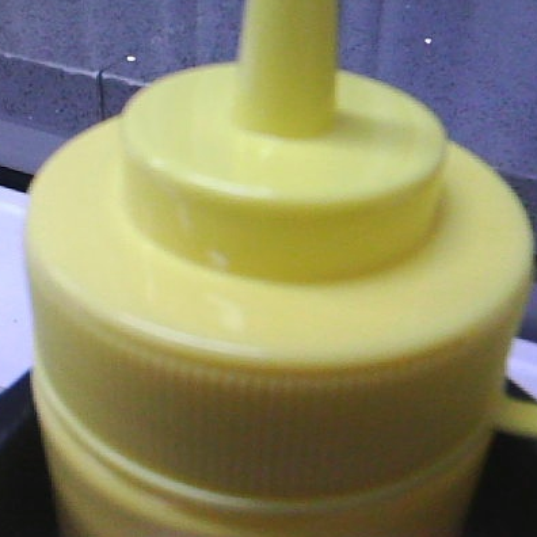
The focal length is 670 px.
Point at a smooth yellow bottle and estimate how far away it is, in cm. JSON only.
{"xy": [281, 275], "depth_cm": 6.5}
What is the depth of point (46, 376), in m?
0.07
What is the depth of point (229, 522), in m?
0.07
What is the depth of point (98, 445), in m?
0.07
